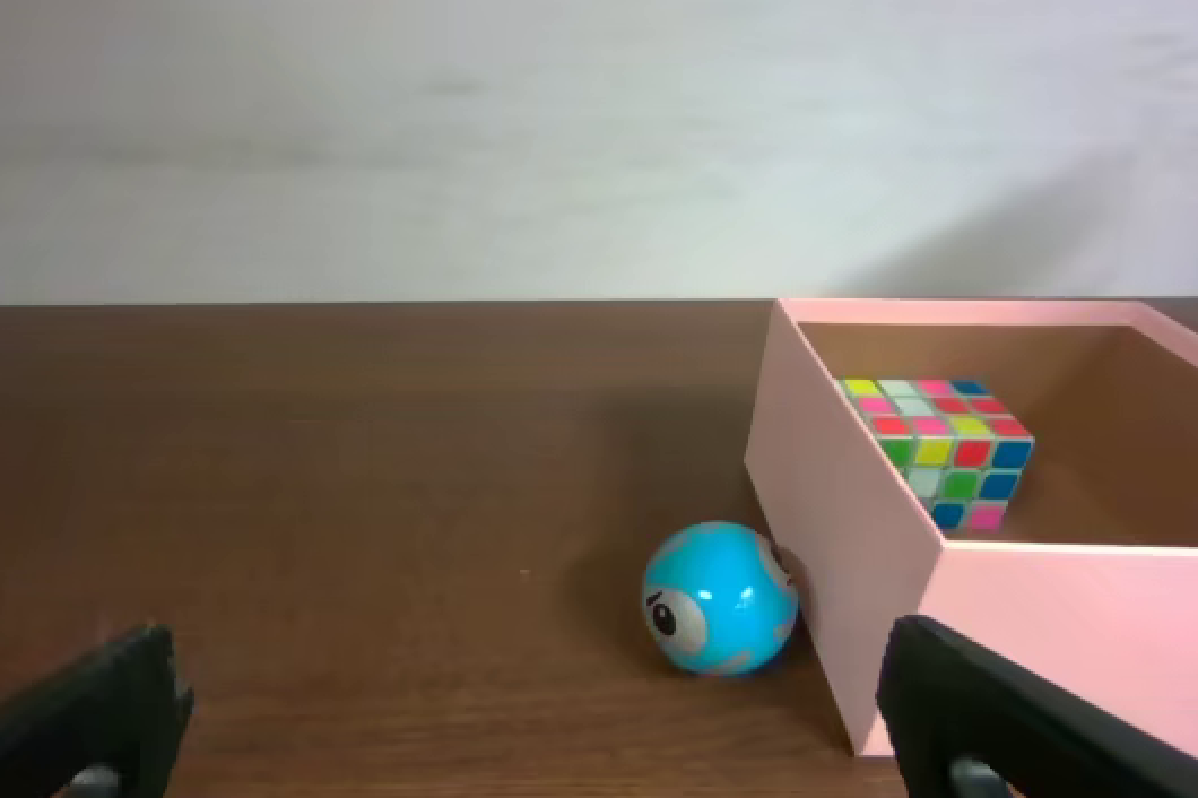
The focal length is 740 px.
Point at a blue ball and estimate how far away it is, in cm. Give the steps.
Position in the image: (722, 600)
Edge pixels: (683, 530), (752, 667)
Size in pixels = √((752 − 683)² + (667 − 530)²) = 153 px
True size ≈ 5.6 cm
Depth = focal length × true size ÷ size in pixels = 740 × 5.6 ÷ 153 = 27.1 cm
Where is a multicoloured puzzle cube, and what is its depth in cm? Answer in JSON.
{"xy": [957, 444], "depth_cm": 34.2}
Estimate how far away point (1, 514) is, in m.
0.374
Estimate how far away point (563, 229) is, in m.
0.598
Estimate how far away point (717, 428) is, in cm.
45.5
